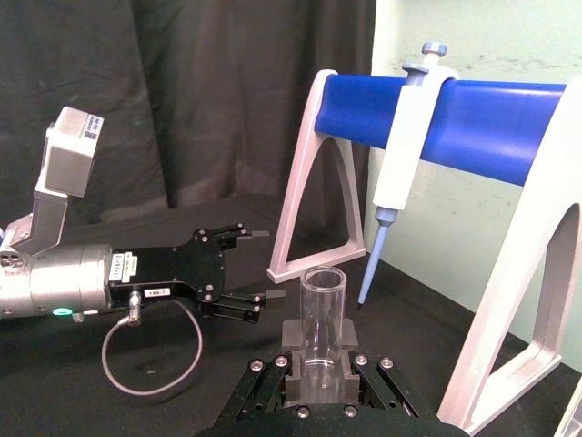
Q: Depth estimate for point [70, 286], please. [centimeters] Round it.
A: 28
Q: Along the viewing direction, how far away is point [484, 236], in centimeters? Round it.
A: 72
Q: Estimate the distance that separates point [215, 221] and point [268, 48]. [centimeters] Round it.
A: 36
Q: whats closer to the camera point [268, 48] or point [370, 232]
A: point [268, 48]
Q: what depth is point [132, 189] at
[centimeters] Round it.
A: 69
